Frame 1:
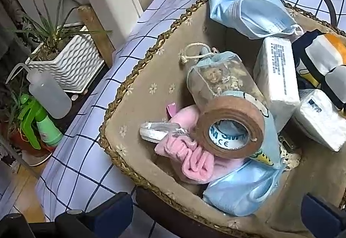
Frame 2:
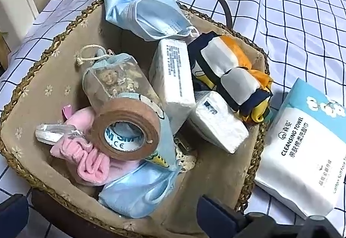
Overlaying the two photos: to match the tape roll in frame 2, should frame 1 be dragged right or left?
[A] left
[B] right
A
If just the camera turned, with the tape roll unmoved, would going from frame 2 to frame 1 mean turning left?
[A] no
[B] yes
B
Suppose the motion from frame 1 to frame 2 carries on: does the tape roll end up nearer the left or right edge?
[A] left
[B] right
A
